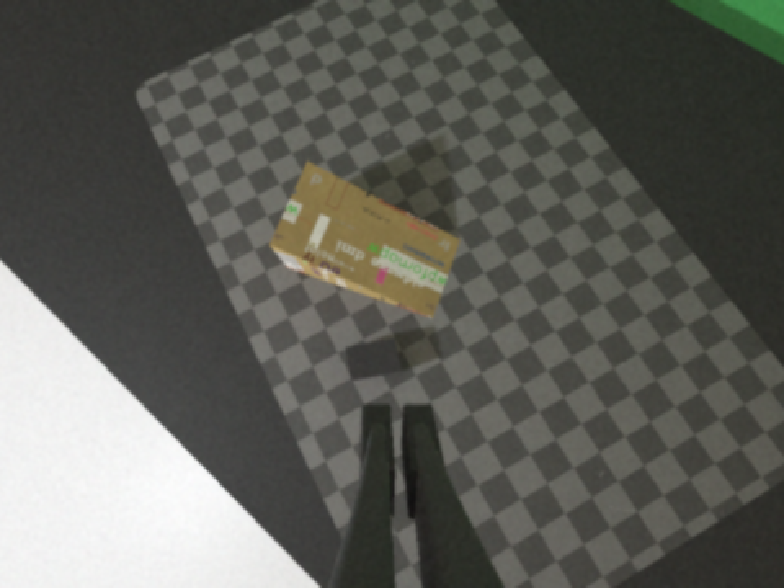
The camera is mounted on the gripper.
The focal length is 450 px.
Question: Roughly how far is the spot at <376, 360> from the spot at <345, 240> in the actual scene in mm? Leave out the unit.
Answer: 110

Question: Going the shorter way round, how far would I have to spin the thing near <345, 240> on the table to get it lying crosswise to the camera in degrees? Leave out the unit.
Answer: 20

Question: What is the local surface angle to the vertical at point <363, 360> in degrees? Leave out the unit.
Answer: 90

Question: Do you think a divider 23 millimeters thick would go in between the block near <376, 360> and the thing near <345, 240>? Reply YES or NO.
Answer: YES

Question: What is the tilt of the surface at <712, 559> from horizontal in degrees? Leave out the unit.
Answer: 0

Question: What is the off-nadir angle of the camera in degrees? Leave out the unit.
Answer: 15

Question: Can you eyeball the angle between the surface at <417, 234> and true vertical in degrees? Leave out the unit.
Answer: 67

